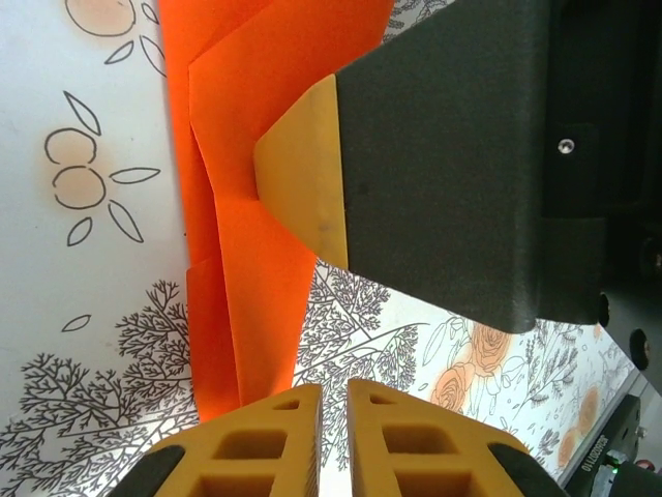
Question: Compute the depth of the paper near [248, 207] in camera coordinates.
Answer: About 0.106 m.

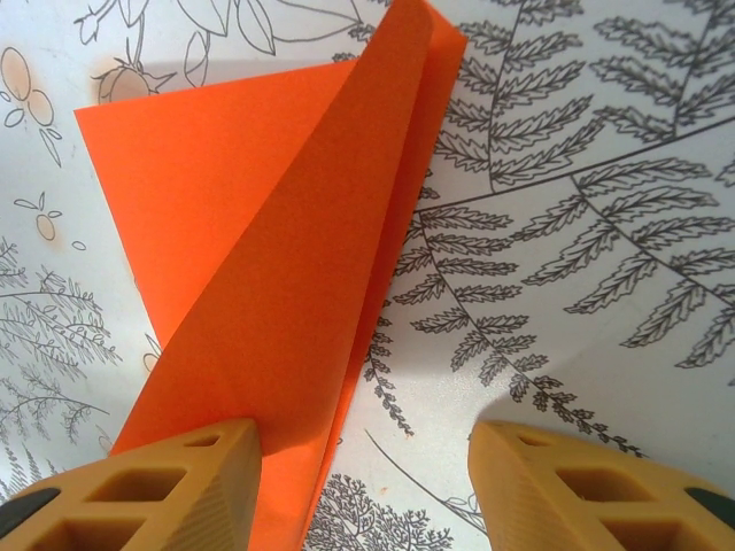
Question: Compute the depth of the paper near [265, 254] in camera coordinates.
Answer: About 0.078 m.

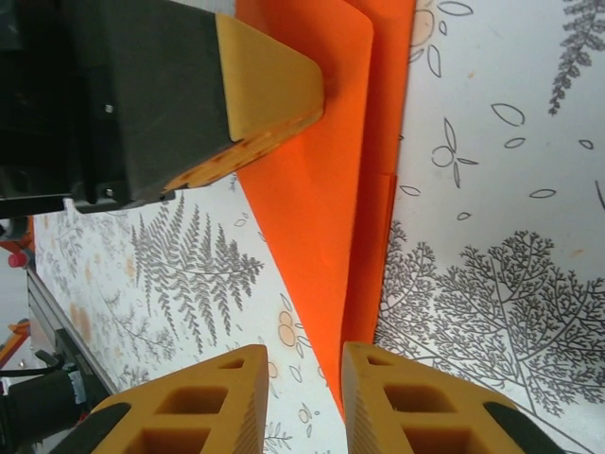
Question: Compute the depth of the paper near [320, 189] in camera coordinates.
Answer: About 0.147 m.

